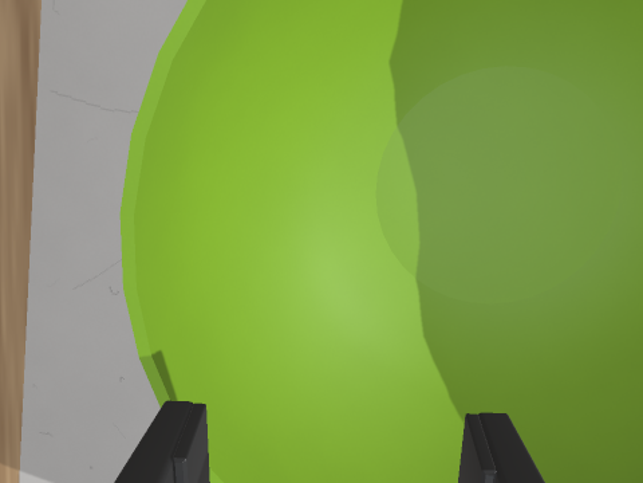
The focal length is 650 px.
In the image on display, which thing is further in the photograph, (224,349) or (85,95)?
(85,95)

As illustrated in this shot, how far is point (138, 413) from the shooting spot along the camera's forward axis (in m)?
0.251

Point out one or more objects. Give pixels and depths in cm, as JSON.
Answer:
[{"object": "bowl", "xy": [450, 235], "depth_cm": 21.9}]

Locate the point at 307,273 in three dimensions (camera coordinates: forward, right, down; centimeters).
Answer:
(21.0, -0.5, 1.0)

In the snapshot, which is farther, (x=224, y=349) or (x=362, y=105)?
(x=362, y=105)

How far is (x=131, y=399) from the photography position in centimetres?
24.9

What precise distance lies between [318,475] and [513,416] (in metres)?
0.073

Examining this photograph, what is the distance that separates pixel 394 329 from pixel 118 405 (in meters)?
0.112

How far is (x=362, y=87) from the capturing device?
7.82 inches

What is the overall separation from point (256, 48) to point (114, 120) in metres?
0.075

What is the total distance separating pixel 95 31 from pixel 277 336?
4.42 inches

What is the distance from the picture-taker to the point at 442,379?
22.3 centimetres

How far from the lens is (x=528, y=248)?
0.220m

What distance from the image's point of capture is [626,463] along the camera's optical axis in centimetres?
20.1

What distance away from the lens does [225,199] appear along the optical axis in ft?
0.591

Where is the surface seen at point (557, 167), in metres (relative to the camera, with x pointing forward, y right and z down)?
(0.210, 0.077, -0.024)

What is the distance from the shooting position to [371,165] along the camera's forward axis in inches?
8.32
